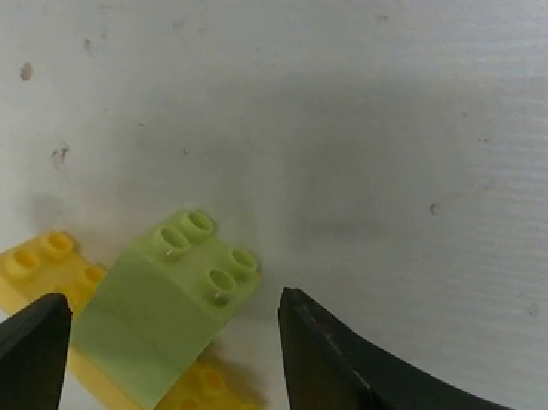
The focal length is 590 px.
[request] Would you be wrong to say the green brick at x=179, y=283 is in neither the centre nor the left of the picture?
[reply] yes
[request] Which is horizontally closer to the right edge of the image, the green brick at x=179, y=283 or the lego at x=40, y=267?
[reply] the green brick
